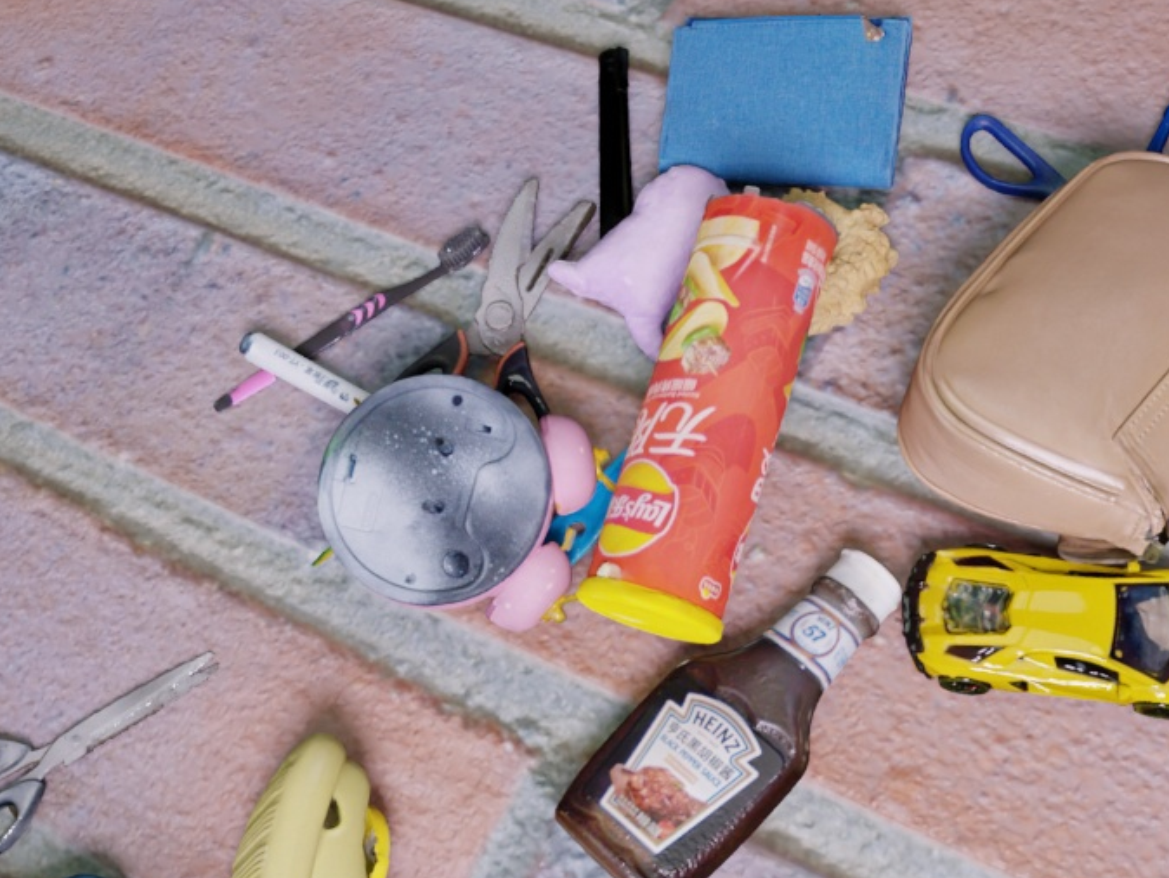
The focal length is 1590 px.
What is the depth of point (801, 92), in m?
0.88
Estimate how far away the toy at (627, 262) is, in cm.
87.3
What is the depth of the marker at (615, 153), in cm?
92.1
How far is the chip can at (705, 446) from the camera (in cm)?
77.5
